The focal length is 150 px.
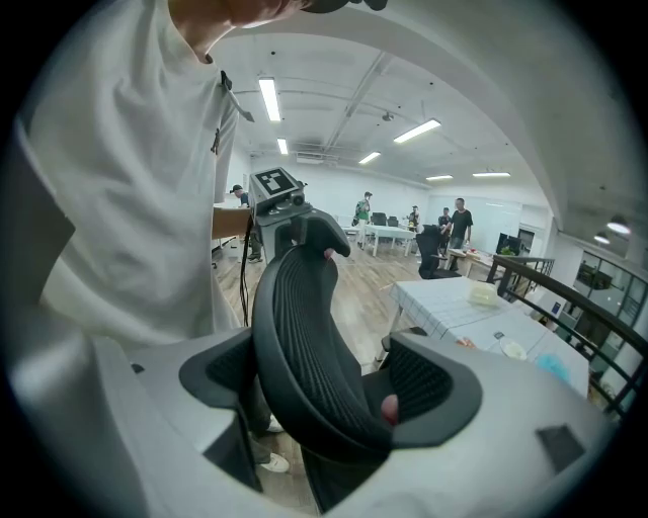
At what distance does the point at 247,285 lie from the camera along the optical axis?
6.967ft

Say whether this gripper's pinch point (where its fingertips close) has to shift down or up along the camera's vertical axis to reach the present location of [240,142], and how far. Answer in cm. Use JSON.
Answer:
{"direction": "up", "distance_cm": 358.7}

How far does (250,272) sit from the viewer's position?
2.538 m

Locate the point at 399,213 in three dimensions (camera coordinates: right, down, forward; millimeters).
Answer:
(3077, -1708, 5840)

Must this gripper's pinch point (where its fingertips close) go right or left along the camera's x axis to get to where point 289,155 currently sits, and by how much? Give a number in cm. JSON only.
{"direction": "left", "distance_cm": 128.5}

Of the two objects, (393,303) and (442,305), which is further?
(393,303)

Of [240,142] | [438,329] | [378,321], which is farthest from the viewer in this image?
[240,142]

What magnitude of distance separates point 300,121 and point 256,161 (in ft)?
8.256

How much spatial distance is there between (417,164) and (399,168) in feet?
3.148

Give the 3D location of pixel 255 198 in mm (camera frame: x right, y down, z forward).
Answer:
(-106, -87, 216)

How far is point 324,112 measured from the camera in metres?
2.774

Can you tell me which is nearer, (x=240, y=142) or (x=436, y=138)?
(x=436, y=138)

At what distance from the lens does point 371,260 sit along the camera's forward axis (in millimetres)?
3538

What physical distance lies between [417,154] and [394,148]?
948 millimetres

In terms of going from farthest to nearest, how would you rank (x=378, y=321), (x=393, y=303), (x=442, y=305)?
(x=393, y=303), (x=378, y=321), (x=442, y=305)

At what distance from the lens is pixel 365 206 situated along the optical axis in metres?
4.790

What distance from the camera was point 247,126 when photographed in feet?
10.055

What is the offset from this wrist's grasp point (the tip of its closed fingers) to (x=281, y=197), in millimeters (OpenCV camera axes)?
(-61, -145, 126)

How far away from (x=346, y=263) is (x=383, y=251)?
1733mm

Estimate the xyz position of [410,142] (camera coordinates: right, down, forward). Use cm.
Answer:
(266.4, -352.0, 374.8)

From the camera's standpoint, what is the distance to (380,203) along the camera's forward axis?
567.7cm

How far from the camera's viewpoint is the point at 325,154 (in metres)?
4.754

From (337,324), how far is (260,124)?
15.657ft

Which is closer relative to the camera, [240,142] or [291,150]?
[240,142]

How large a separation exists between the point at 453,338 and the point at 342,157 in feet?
19.771

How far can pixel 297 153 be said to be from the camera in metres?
4.661

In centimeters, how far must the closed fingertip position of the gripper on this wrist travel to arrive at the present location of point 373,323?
171.8
